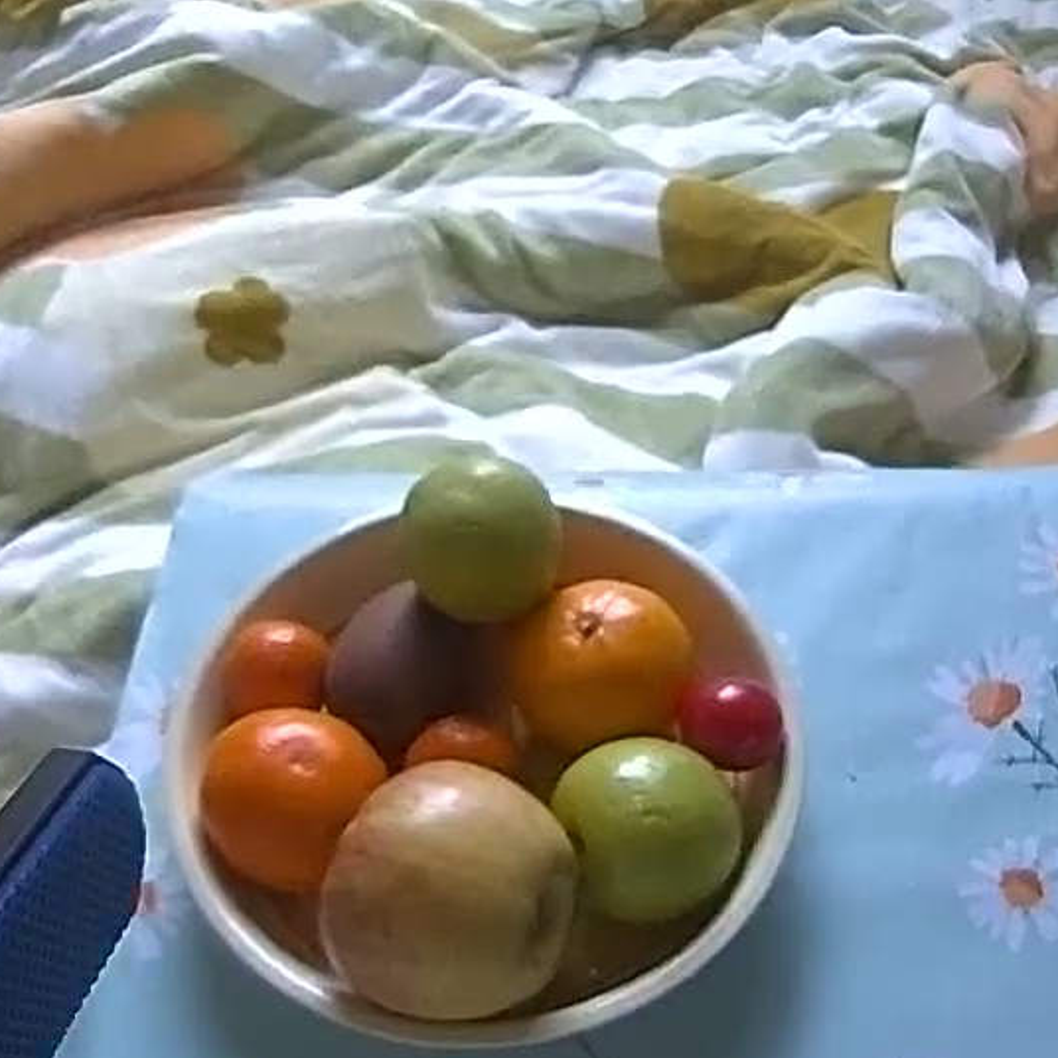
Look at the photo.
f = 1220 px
distance the bowl at [618, 968] to the kiwi at [409, 666]: 11.4 centimeters.
the smaller green fruit at [474, 514]_width: 4.8 centimeters.
the green apple at [650, 816] width (real): 4.6 centimeters.
farther from viewpoint the smaller green fruit at [474, 514] vs the green apple at [650, 816]: The smaller green fruit.
